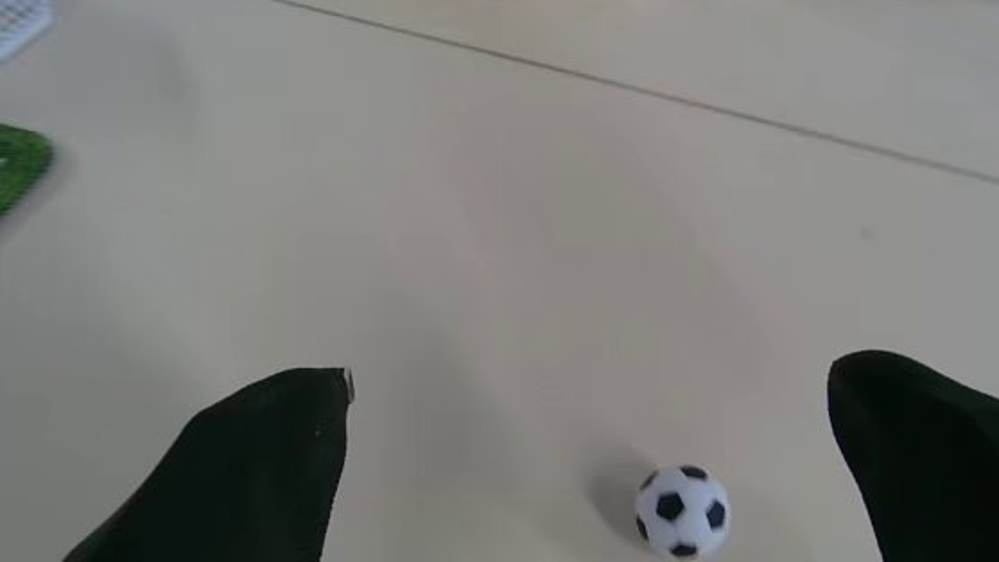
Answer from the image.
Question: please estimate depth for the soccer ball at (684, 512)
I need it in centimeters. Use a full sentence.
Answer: In this image, the depth of the soccer ball at (684, 512) is roughly 16.4 centimeters.

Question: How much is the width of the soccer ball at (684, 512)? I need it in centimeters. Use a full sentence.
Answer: From the image, the width of the soccer ball at (684, 512) is estimated at 2.2 centimeters.

